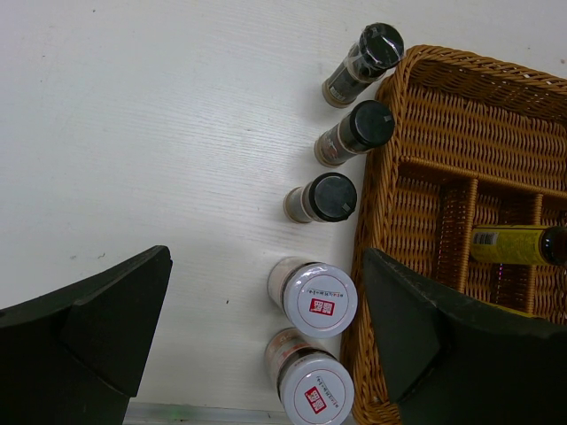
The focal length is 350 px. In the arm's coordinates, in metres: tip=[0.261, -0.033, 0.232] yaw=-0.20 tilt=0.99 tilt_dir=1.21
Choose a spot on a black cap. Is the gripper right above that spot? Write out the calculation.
Black cap: pixel (331, 190)
Where the gripper would land: (224, 249)
Error right in the image ≈ 0.076 m
Error up in the image ≈ 0.047 m
Image right, in the arm's axes = (cos(yaw), sin(yaw)) = (cos(-0.20), sin(-0.20)) = (0.980, -0.199)
Image up, in the arm's axes = (-sin(yaw), cos(yaw)) = (0.199, 0.980)
Move = error right × image right + error up × image up = 0.076 × (0.980, -0.199) + 0.047 × (0.199, 0.980) = (0.084, 0.031) m
Goal = tip + move = (0.261, -0.033) + (0.084, 0.031) = (0.345, -0.002) m
Length of the move = √(0.084² + 0.031²) = 0.090 m
Lined up (within 0.02 m)? 0.090 ≥ 0.02, so no
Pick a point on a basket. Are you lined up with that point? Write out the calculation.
Basket: pixel (475, 154)
Where the gripper would land: (224, 249)
Error right in the image ≈ 0.300 m
Error up in the image ≈ 0.114 m
Image right, in the arm's axes = (cos(yaw), sin(yaw)) = (cos(-0.20), sin(-0.20)) = (0.980, -0.199)
Image up, in the arm's axes = (-sin(yaw), cos(yaw)) = (0.199, 0.980)
Move = error right × image right + error up × image up = 0.300 × (0.980, -0.199) + 0.114 × (0.199, 0.980) = (0.317, 0.052) m
Goal = tip + move = (0.261, -0.033) + (0.317, 0.052) = (0.578, 0.019) m
Length of the move = √(0.317² + 0.052²) = 0.321 m
Lined up (within 0.02 m)? 0.321 ≥ 0.02, so no
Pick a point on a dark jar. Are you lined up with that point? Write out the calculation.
Dark jar: pixel (378, 49)
Where the gripper would land: (224, 249)
Error right in the image ≈ 0.119 m
Error up in the image ≈ 0.170 m
Image right, in the arm's axes = (cos(yaw), sin(yaw)) = (cos(-0.20), sin(-0.20)) = (0.980, -0.199)
Image up, in the arm's axes = (-sin(yaw), cos(yaw)) = (0.199, 0.980)
Move = error right × image right + error up × image up = 0.119 × (0.980, -0.199) + 0.170 × (0.199, 0.980) = (0.150, 0.143) m
Goal = tip + move = (0.261, -0.033) + (0.150, 0.143) = (0.411, 0.110) m
Length of the move = √(0.150² + 0.143²) = 0.207 m
Lined up (within 0.02 m)? 0.207 ≥ 0.02, so no
